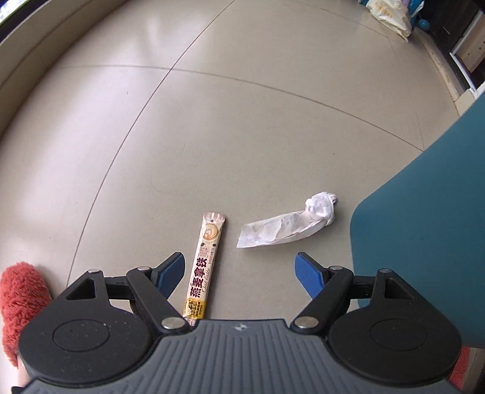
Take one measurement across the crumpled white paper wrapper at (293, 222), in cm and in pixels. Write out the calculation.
Real size ≈ 13.6 cm
Edge pixels: (236, 247), (333, 206)
Apparent size = √((333 - 236)² + (247 - 206)²) = 105 px
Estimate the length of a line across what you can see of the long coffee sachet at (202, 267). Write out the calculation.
Real size ≈ 2.5 cm
Edge pixels: (192, 265), (212, 270)
Apparent size = √((212 - 192)² + (270 - 265)²) = 21 px
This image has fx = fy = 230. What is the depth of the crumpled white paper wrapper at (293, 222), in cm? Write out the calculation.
Depth = focal length × real size / apparent size = 230 × 13.6 / 105 = 29.8 cm
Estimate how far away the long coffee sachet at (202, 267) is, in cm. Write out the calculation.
Depth = focal length × real size / apparent size = 230 × 2.5 / 21 = 27.4 cm
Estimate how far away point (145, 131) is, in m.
0.337
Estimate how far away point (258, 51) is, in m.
0.423
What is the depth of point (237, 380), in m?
0.039
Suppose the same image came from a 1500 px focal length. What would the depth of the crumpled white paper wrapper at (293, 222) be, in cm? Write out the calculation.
Depth = focal length × real size / apparent size = 1500 × 13.6 / 105 = 194.3 cm
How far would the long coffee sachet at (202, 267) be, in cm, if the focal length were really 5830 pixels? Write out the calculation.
Depth = focal length × real size / apparent size = 5830 × 2.5 / 21 = 694.0 cm
